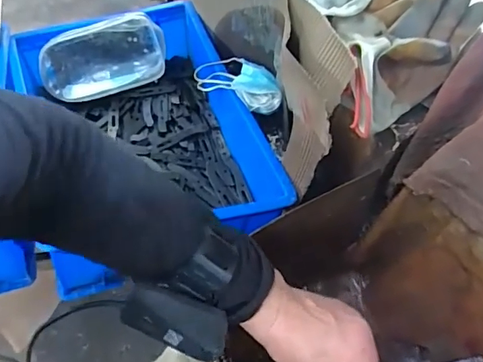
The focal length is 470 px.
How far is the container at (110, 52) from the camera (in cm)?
77.4
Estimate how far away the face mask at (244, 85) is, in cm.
67.2
